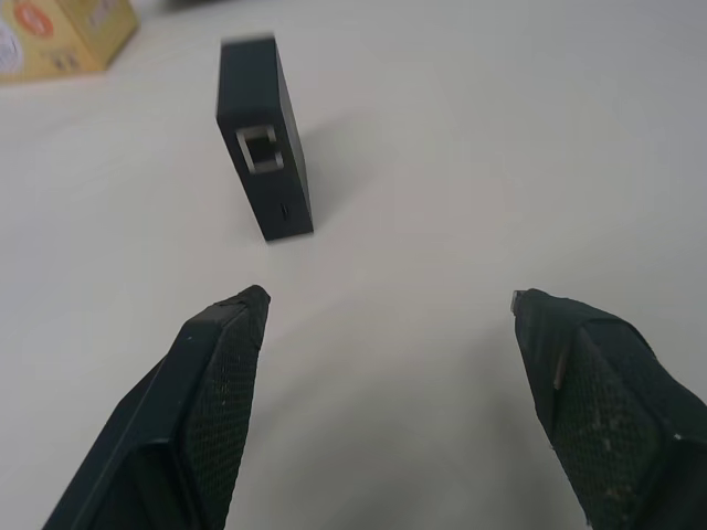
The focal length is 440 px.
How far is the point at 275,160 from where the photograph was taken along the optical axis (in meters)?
0.137

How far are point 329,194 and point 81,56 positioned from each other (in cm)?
20.6

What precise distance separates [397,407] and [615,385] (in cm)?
5.6

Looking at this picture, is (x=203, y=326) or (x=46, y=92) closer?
(x=203, y=326)

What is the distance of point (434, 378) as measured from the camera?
0.369ft

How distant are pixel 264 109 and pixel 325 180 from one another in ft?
0.182

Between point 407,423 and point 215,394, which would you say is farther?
point 407,423

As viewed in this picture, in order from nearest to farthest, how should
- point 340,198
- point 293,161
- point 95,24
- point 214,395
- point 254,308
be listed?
point 214,395, point 254,308, point 293,161, point 340,198, point 95,24

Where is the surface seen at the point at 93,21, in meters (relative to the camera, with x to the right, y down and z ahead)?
(-0.151, -0.144, 0.251)

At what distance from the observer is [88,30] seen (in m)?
0.252

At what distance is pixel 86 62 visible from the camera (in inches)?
10.41

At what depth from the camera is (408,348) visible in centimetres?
12.0

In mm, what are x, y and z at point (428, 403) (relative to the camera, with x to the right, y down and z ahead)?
(18, 33, 108)

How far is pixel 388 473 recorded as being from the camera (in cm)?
9.7

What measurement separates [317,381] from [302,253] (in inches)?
2.28

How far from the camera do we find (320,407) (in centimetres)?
10.6

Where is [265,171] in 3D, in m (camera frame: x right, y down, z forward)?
(-0.028, -0.031, 0.139)

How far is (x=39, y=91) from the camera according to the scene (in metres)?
0.266

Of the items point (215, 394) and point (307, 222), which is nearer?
point (215, 394)

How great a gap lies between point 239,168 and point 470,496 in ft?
0.359

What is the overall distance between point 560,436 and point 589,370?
0.016 metres

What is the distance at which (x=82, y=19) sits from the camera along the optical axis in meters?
0.246

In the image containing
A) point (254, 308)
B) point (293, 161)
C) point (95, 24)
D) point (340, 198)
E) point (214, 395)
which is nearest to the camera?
point (214, 395)
